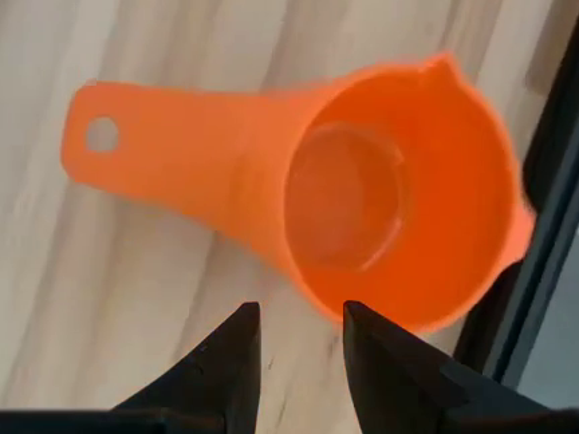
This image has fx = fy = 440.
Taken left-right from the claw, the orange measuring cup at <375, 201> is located 0.035m to the right.
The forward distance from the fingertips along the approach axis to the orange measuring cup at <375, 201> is 0.078m.
